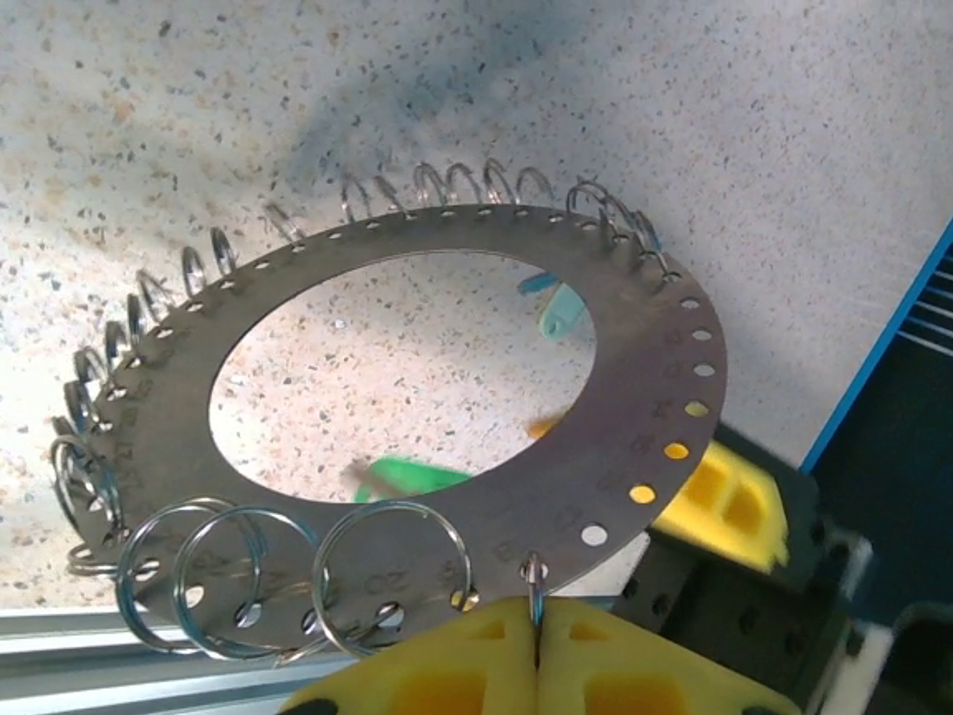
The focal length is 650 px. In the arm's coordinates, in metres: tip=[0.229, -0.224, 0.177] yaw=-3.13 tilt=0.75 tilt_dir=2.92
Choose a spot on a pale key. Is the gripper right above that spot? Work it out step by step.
Pale key: at (563, 308)
Going straight down, the gripper lands at: (172, 268)
Gap right in the image ≈ 0.159 m
Gap up in the image ≈ -0.069 m
Image right, in the arm's axes = (cos(yaw), sin(yaw)) = (cos(-3.13), sin(-3.13)) = (-1.000, -0.012)
Image up, in the arm's axes = (-sin(yaw), cos(yaw)) = (0.012, -1.000)
Move = gap right × image right + gap up × image up = 0.159 × (-1.000, -0.012) + (-0.069) × (0.012, -1.000) = (-0.160, 0.067) m
Goal = tip + move = (0.229, -0.224) + (-0.160, 0.067) = (0.069, -0.157) m
Distance to move = √((-0.160)² + 0.067²) = 0.173 m
Lined up (within 0.02 m)? 0.173 ≥ 0.02, so no
